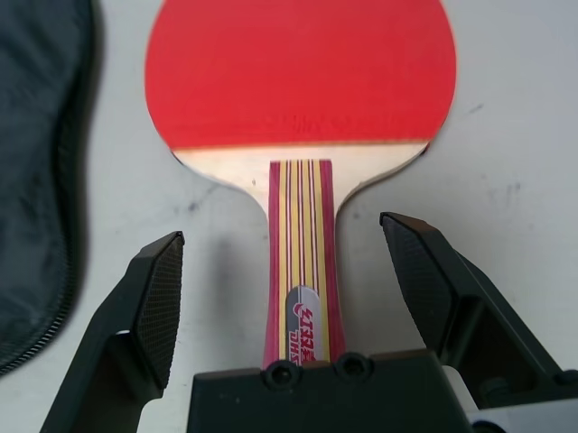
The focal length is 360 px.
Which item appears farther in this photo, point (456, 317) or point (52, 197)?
point (52, 197)

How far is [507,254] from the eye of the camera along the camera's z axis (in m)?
0.153

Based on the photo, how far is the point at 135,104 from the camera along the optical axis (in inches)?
7.12

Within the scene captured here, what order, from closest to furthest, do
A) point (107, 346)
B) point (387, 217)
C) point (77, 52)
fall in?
point (107, 346) < point (387, 217) < point (77, 52)

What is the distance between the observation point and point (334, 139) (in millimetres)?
166

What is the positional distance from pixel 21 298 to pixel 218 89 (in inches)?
5.18

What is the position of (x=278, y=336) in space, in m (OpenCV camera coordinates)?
(-0.002, 0.046, 0.136)

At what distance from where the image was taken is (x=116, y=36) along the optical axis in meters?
0.189

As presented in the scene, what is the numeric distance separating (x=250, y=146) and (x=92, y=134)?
0.083 meters

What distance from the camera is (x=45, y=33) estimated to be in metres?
0.188

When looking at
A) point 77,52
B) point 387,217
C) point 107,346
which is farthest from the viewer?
point 77,52

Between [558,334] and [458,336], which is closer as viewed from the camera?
[458,336]

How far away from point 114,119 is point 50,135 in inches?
1.20

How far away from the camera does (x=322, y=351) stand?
0.434ft

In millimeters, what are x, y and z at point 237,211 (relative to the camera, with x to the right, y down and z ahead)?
(-21, -2, 164)

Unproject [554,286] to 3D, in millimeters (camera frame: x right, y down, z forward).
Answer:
(115, 30, 149)

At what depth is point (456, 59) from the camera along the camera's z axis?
17.5 cm

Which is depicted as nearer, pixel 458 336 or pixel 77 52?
pixel 458 336

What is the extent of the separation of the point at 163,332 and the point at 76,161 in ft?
0.399

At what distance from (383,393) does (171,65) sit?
17.6cm

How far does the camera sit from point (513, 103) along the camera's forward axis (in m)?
0.169

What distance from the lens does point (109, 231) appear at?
168 mm
